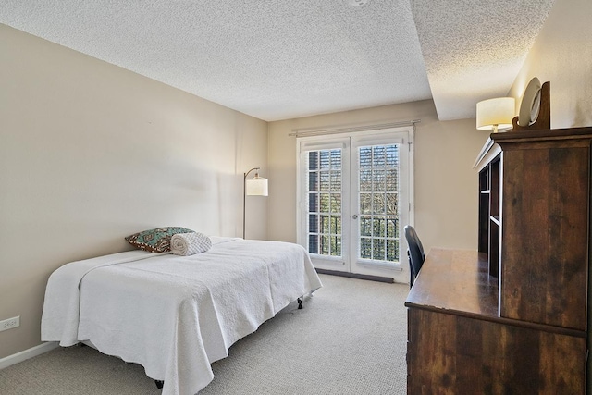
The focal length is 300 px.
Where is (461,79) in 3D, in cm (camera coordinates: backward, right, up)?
(-256, 142, 102)

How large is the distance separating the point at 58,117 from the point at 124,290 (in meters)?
1.62

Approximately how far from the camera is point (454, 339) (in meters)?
1.19

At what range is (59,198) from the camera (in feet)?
8.12

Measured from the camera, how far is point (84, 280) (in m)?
2.15

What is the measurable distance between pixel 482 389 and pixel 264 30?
2465 millimetres

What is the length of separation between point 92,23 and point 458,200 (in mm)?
4175

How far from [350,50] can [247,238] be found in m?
3.11

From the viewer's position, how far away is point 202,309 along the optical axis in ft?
6.23

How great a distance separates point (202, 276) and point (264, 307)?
2.28ft

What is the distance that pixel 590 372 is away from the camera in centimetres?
101

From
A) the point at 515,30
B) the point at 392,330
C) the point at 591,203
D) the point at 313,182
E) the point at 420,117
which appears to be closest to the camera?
the point at 591,203

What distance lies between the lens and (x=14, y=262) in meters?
2.23

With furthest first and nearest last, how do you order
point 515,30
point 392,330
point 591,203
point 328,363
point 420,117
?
1. point 420,117
2. point 392,330
3. point 328,363
4. point 515,30
5. point 591,203

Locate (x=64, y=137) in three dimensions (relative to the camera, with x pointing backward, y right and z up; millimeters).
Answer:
(-2514, -1964, 510)

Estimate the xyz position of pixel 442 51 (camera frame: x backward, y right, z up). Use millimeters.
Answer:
(-2061, 1019, 1016)

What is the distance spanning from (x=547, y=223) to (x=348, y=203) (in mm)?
3427

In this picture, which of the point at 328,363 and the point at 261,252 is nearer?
the point at 328,363

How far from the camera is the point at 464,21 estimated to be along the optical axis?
169 cm

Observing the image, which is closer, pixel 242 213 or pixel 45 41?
pixel 45 41

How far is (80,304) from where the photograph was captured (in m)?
2.17

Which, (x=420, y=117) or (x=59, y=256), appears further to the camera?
(x=420, y=117)

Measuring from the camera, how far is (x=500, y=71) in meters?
2.38
